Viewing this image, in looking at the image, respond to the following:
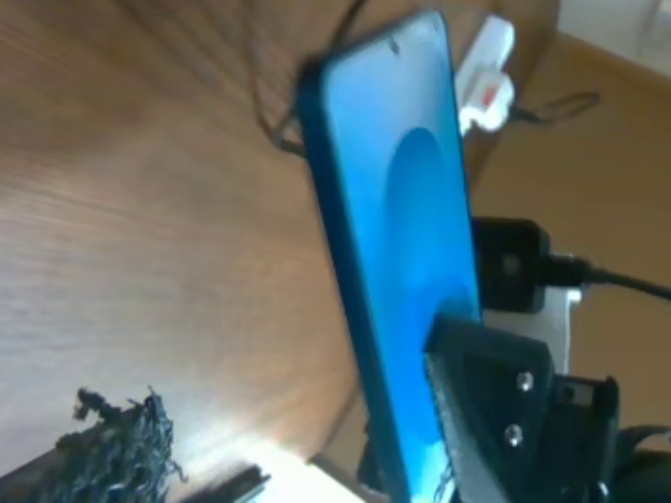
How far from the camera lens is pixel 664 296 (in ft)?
2.821

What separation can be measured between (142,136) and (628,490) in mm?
265

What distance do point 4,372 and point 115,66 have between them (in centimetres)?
13.6

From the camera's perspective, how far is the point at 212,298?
1.317ft

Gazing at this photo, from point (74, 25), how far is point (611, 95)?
3.075ft

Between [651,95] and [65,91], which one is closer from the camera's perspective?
[65,91]

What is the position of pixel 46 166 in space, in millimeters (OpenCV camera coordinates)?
(-103, -31, 239)

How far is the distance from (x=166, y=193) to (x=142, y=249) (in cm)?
3.1

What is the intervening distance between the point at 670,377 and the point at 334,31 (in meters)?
0.755

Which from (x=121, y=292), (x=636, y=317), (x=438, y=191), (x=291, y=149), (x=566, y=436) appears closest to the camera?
(x=438, y=191)

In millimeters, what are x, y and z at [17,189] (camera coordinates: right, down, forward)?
(-110, -22, 234)

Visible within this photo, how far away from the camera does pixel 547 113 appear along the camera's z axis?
3.218ft

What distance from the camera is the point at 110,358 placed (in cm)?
34.0

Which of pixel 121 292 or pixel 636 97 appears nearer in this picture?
pixel 121 292

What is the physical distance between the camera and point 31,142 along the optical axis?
22.8 centimetres

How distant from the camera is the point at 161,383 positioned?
1.324 feet

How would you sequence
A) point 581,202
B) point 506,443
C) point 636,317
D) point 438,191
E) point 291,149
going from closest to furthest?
point 438,191 → point 506,443 → point 291,149 → point 636,317 → point 581,202

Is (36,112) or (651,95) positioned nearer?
(36,112)

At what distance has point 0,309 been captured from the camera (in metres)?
0.257

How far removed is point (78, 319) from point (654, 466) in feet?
0.894

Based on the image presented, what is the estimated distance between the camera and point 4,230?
23.9 centimetres

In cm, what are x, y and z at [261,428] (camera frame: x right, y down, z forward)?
(-7.1, 17.7, 63.6)

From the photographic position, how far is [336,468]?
101.0cm
